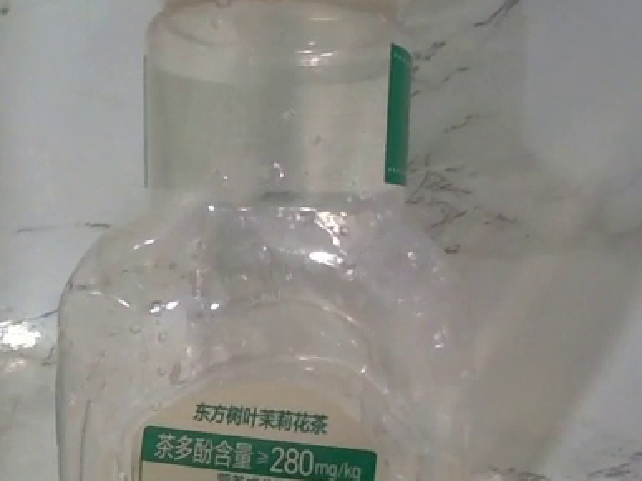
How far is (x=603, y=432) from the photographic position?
13.0 cm

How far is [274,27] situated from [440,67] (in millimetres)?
33

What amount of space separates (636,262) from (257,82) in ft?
0.27

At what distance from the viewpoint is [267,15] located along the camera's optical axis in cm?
12.9

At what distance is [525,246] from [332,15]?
0.190 feet

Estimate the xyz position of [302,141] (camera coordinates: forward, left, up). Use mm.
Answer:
(125, 3, 18)

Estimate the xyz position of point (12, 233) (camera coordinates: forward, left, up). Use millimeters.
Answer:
(137, 65, 2)

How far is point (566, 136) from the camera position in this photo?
127 mm

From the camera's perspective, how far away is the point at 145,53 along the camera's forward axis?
0.13m

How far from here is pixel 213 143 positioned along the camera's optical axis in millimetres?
129

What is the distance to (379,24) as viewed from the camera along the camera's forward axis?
12.7cm

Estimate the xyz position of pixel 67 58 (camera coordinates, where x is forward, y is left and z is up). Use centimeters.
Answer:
(13.3, 5.1, 3.6)

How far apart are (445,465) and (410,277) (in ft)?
0.13

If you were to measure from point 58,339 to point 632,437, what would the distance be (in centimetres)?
11.9

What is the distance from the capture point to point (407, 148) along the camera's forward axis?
12.9 centimetres

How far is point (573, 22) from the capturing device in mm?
125

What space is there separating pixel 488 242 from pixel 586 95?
0.03 meters

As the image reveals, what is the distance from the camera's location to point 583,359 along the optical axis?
5.11 inches
